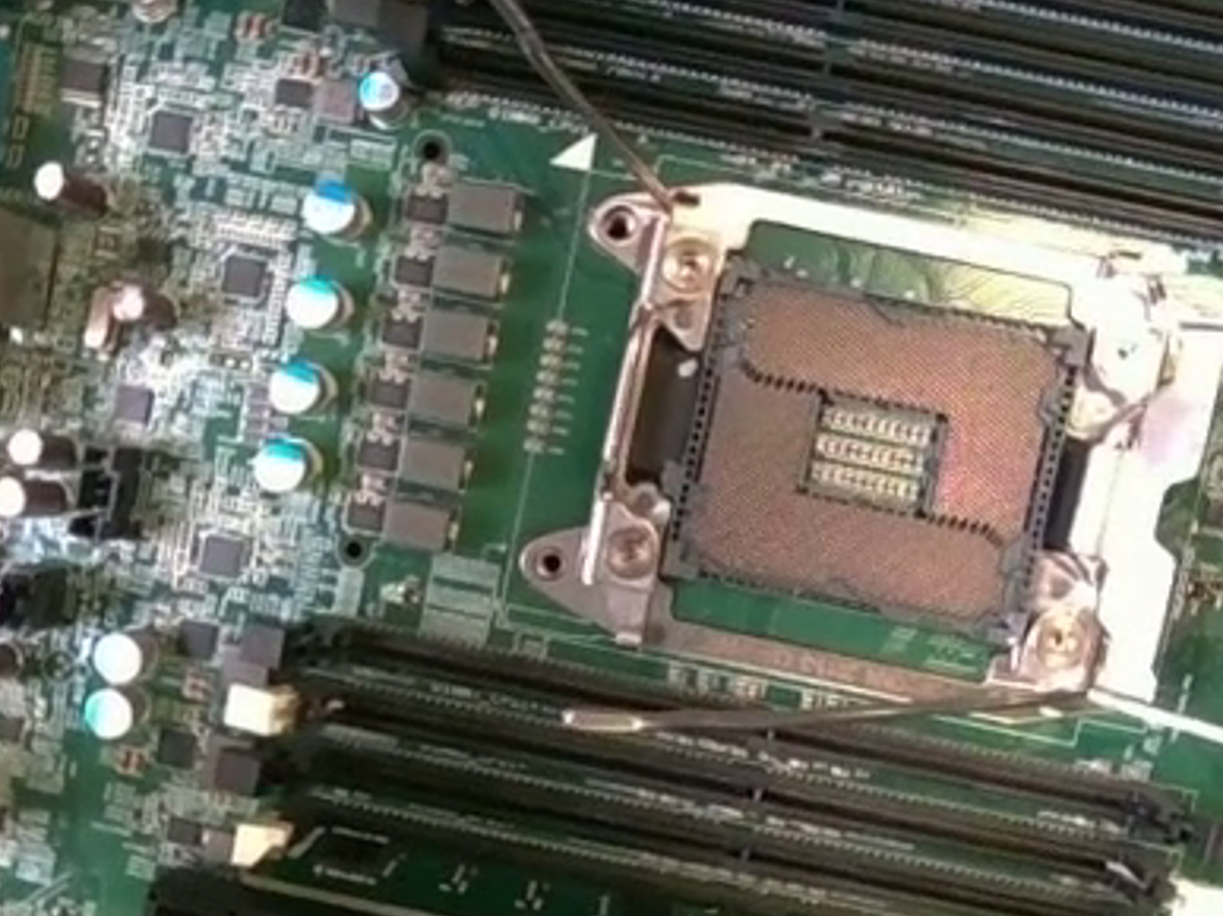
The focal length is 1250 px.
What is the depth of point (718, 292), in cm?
20.1
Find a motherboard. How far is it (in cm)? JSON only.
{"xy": [1047, 396], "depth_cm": 20.0}
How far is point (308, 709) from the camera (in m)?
0.197
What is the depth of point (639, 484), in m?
0.203
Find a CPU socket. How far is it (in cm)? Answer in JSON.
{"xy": [949, 443], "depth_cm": 20.2}
